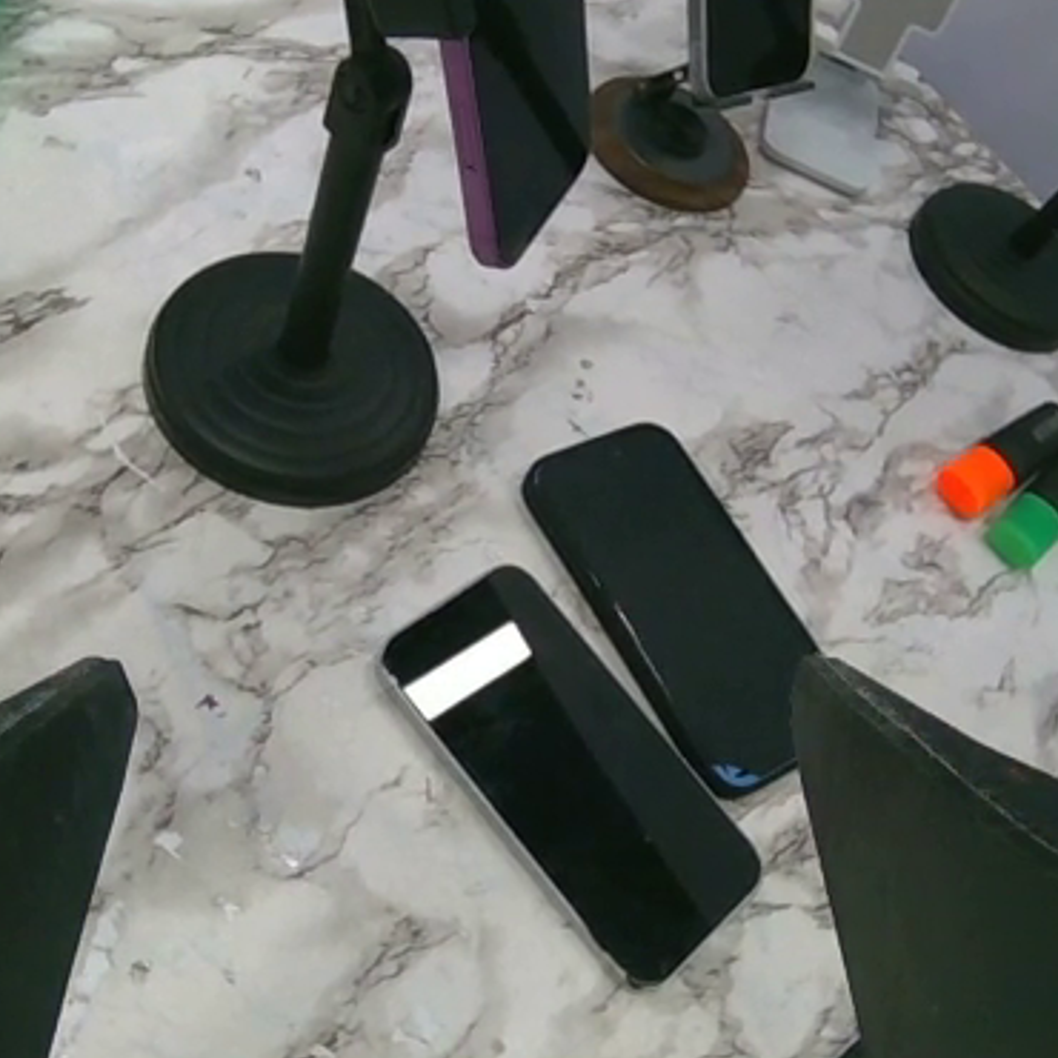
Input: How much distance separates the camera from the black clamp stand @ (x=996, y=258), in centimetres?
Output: Roughly 60.9cm.
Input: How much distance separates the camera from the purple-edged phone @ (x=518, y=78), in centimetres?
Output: Roughly 28.1cm.
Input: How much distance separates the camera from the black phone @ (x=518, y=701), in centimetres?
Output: Roughly 39.1cm.
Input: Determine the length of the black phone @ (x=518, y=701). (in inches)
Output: Roughly 5.6in.
